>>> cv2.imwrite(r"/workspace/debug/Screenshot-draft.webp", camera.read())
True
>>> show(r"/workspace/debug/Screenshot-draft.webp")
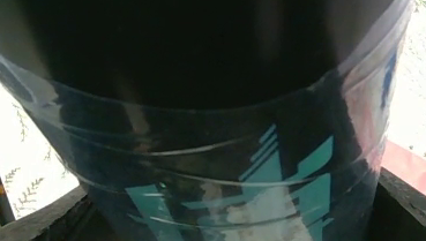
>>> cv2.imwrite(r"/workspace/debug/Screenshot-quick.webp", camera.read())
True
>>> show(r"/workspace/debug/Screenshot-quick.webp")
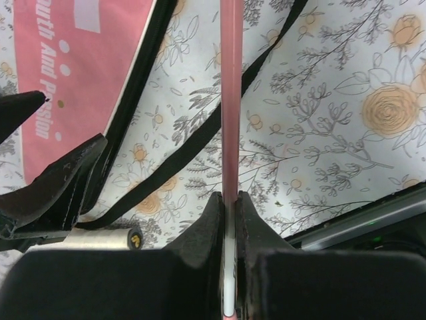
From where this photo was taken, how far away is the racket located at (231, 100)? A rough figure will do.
The depth of the racket located at (231, 100) is 98 mm.
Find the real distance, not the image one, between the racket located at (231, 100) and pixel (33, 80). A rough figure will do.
The distance from the racket located at (231, 100) to pixel (33, 80) is 297 mm.
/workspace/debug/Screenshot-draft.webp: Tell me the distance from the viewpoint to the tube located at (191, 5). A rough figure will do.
Measured from the camera, the tube located at (191, 5) is 53 mm away.
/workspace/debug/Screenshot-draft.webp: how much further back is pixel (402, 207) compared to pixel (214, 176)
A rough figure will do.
The depth of pixel (402, 207) exceeds that of pixel (214, 176) by 32 mm.
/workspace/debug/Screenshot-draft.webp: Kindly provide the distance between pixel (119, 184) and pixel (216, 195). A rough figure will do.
Measured point to point, pixel (119, 184) and pixel (216, 195) are 15 mm apart.
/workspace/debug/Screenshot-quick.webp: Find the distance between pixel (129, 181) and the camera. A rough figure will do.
Along the camera's viewing axis, pixel (129, 181) is 334 mm out.
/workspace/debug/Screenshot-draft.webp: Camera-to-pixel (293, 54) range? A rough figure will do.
The estimated depth of pixel (293, 54) from the camera is 61 mm.
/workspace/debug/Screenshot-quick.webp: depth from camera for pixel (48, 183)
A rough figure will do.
The distance between the lens and pixel (48, 183) is 187 mm.
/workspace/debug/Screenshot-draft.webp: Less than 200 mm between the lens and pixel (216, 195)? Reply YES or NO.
YES
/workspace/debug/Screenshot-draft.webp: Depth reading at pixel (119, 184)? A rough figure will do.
Relative to the camera, pixel (119, 184) sits at a depth of 79 mm.
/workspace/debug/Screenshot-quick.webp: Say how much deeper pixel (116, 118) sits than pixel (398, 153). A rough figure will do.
The depth of pixel (116, 118) minus the depth of pixel (398, 153) comes out to 78 mm.
